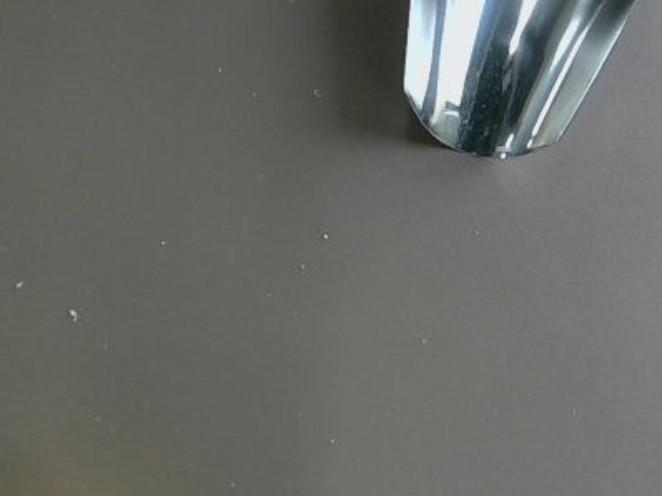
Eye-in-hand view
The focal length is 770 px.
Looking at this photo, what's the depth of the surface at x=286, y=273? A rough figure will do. 0.34 m
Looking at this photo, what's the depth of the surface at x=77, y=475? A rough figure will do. 0.35 m
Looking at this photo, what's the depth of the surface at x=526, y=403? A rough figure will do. 0.33 m
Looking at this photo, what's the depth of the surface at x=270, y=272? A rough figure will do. 0.34 m
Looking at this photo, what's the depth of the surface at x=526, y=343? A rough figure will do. 0.33 m
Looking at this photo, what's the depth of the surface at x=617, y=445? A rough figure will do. 0.32 m
